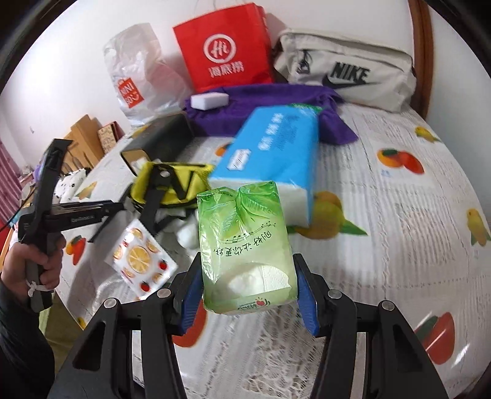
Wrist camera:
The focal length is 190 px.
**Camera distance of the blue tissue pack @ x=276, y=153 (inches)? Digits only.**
6.3

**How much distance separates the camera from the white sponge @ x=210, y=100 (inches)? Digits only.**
14.9

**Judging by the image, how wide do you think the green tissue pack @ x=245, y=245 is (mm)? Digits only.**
49

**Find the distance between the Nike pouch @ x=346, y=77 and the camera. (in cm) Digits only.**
30.0

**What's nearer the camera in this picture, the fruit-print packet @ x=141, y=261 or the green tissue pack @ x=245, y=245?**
green tissue pack

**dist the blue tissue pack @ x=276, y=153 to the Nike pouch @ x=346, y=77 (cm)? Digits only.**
33.7

